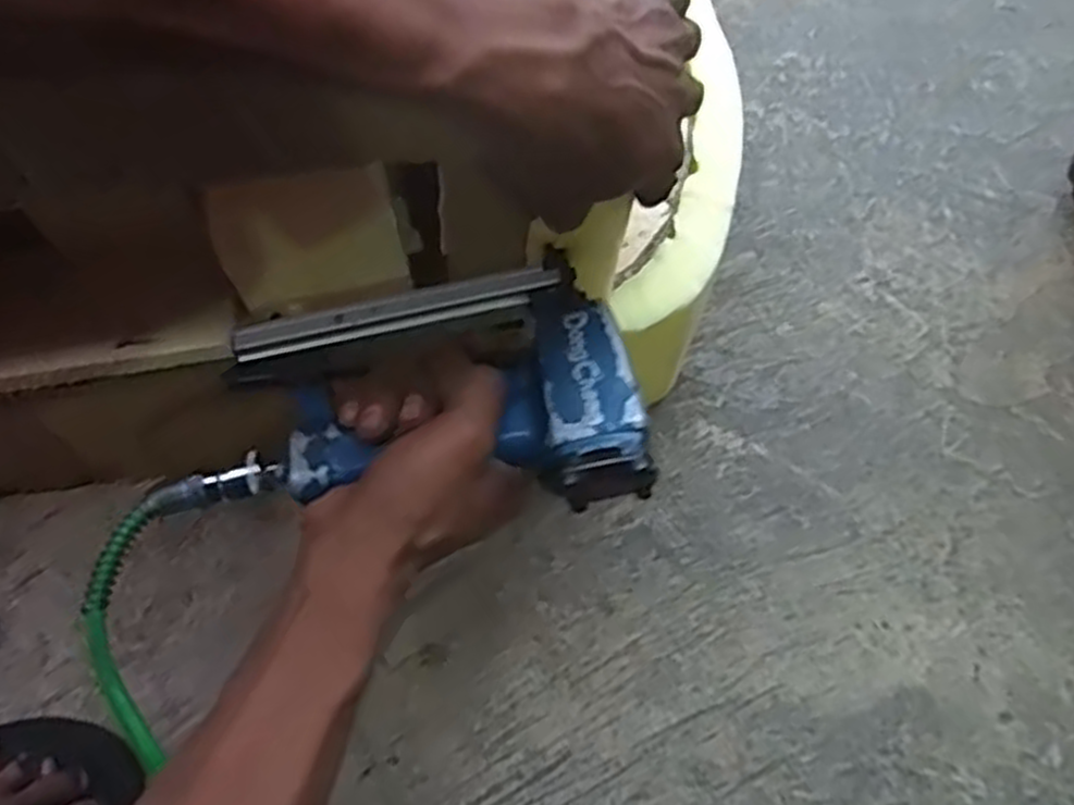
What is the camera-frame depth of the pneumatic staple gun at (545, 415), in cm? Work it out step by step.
Edges: (236, 382), (586, 293)
True size across the line of sight ≈ 17.5 cm
Size in the image = √((586 − 236)² + (382 − 293)²) = 361 px
Focal length ≈ 870 px
Depth = focal length × true size ÷ size in the image = 870 × 17.5 ÷ 361 = 42.2 cm
